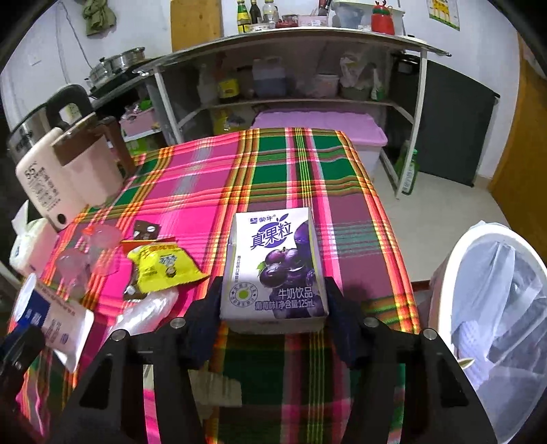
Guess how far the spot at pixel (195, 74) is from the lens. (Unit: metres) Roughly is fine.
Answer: about 0.82 metres
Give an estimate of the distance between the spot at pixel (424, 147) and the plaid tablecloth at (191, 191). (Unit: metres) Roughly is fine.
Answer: about 1.21 metres
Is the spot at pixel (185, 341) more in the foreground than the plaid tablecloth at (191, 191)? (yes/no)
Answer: yes
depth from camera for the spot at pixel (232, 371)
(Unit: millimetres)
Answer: about 104 millimetres
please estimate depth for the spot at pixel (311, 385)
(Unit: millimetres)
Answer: about 94 millimetres
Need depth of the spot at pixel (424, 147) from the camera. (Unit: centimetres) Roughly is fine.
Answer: about 87 centimetres
